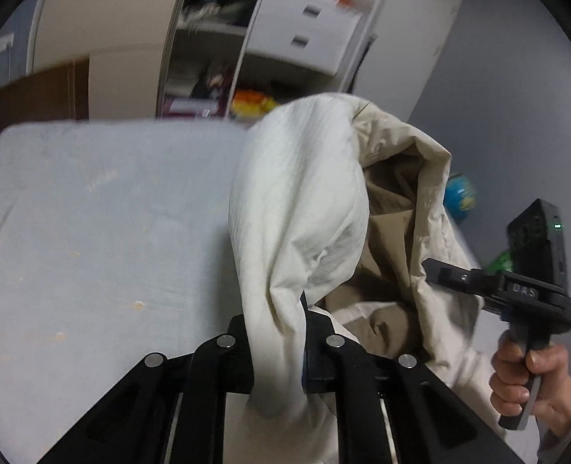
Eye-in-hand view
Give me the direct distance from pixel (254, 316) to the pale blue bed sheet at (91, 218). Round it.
About 0.32 m.
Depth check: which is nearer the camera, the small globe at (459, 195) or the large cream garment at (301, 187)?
Should be the large cream garment.
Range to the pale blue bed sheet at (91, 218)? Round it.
Close to 0.25 m.
